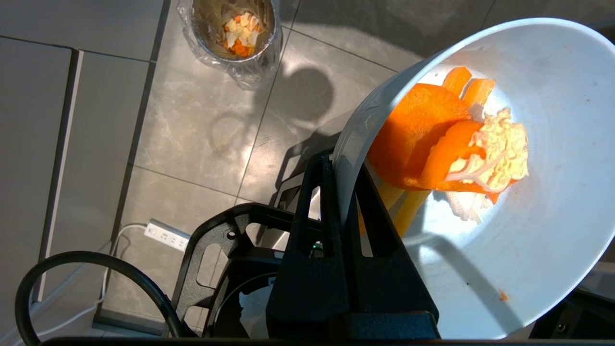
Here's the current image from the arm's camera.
the bin at column 235, row 34/the point at column 259, row 135 farther from lens = point at column 259, row 135
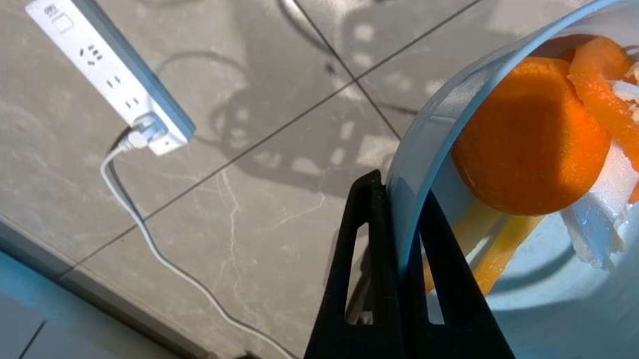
the point at column 300, row 292/the point at column 346, row 58 farther from lens = point at column 300, row 292
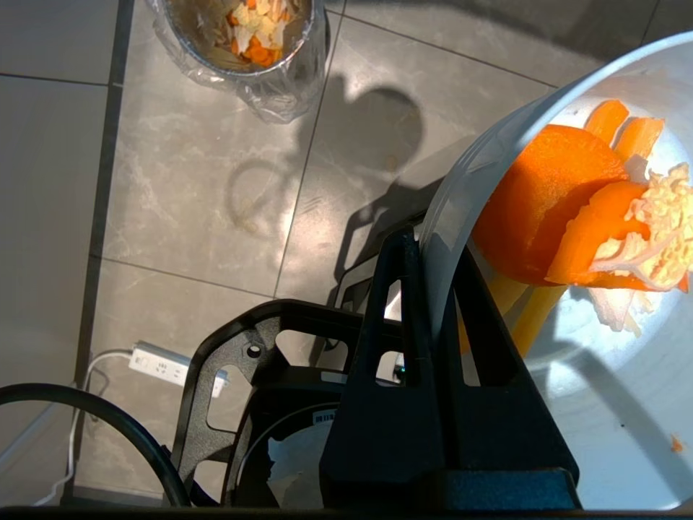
the bagged metal bin at column 245, row 50/the floor at column 209, row 217 farther from lens = floor
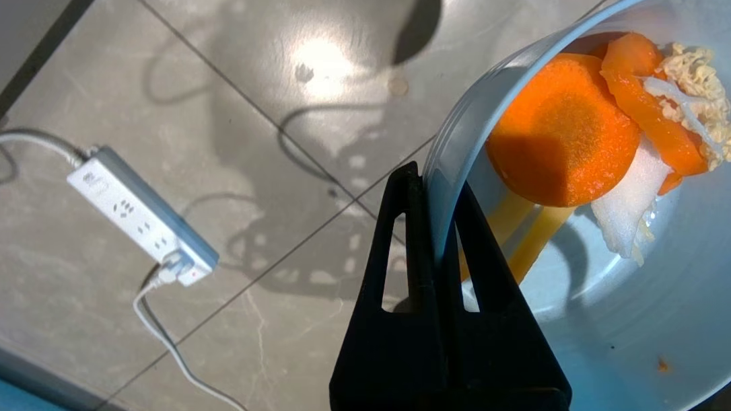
the white power strip at column 141, row 218/the point at column 80, row 379 farther from lens = point at column 80, row 379
